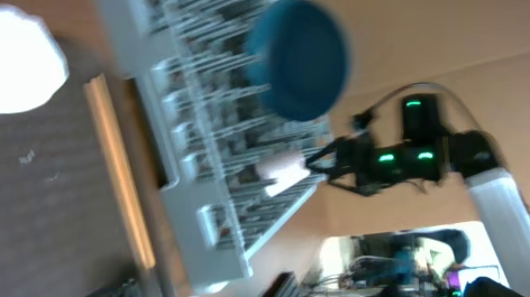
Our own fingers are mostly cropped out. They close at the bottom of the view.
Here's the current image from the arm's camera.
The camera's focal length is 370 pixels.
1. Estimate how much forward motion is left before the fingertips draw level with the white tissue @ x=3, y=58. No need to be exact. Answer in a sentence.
In the gripper's forward direction, the gap from the tips to the white tissue @ x=3, y=58 measures 25 centimeters.
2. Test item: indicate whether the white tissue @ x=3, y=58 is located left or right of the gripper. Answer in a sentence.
Aligning the TCP with the white tissue @ x=3, y=58 requires a shift to the left.
